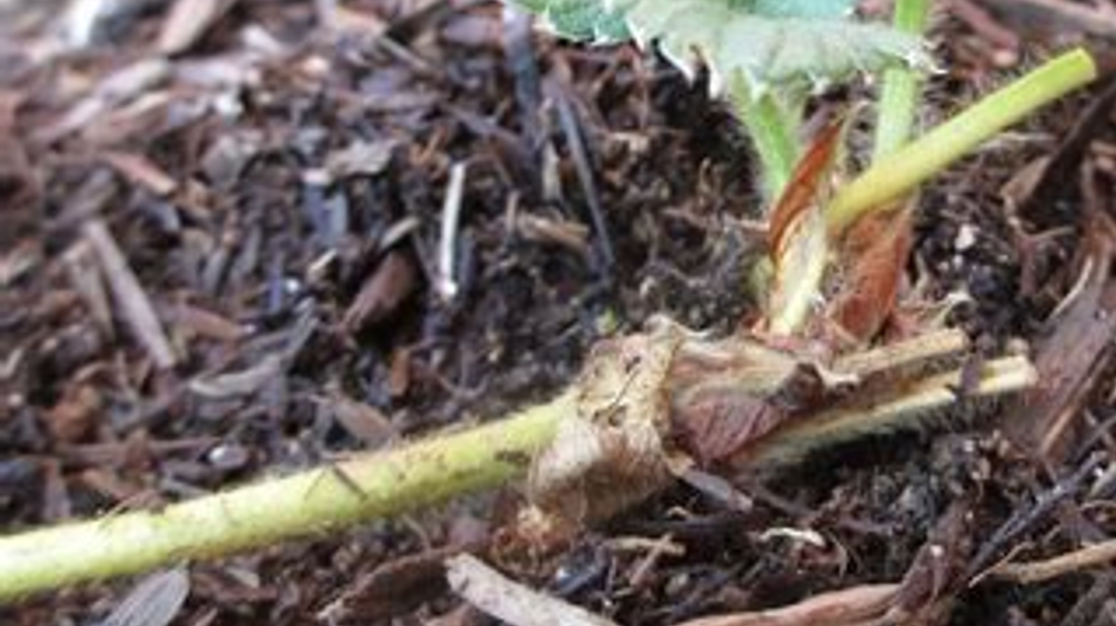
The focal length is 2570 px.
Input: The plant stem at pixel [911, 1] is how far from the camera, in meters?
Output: approx. 0.215 m
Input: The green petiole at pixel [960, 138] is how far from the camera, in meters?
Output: approx. 0.205 m
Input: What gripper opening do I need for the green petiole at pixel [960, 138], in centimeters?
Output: approx. 0.3 cm
